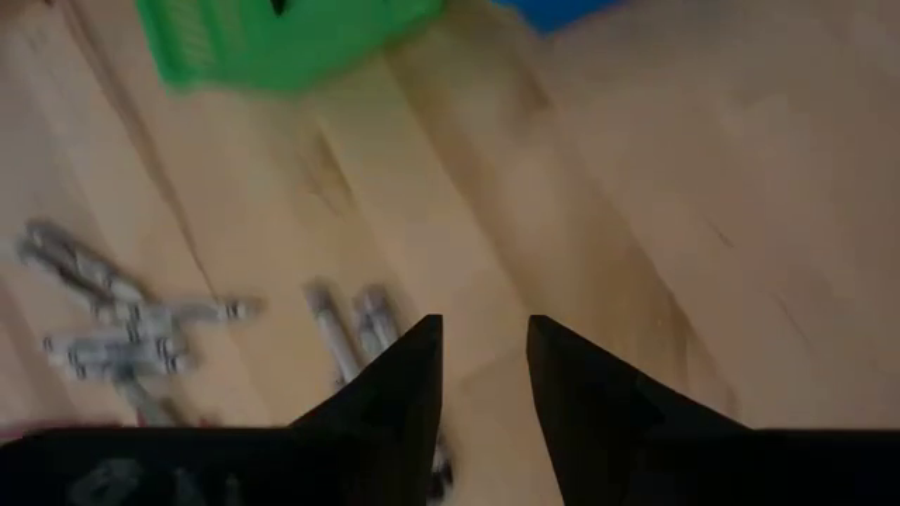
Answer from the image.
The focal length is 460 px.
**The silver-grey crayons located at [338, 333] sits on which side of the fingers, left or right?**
Left.

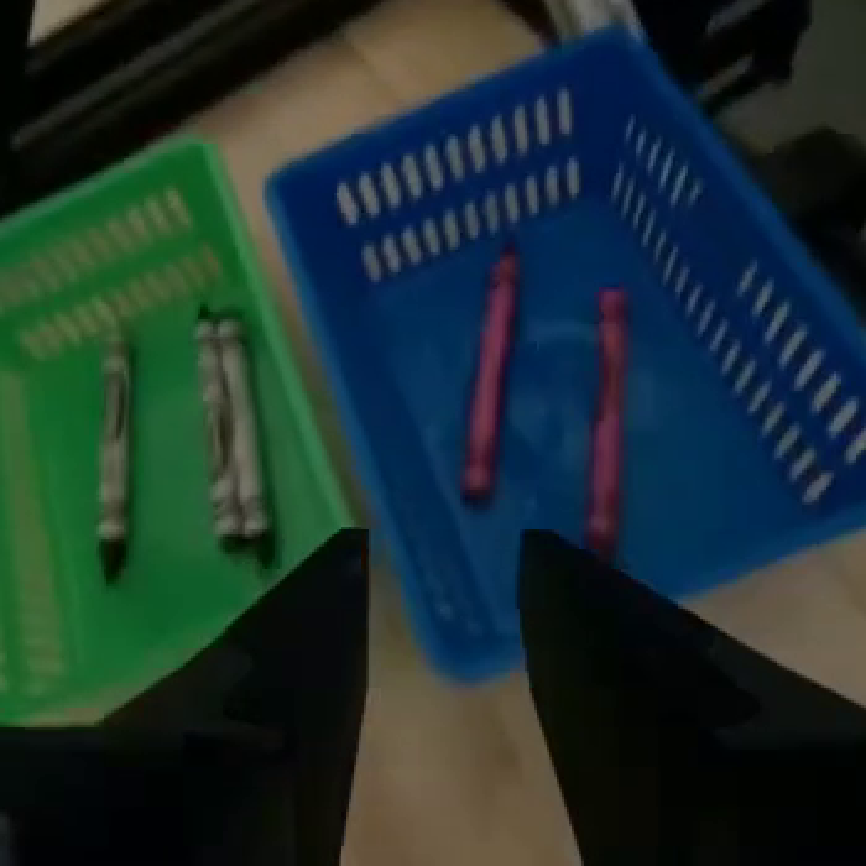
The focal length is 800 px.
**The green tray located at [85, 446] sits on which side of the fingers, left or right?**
Left.

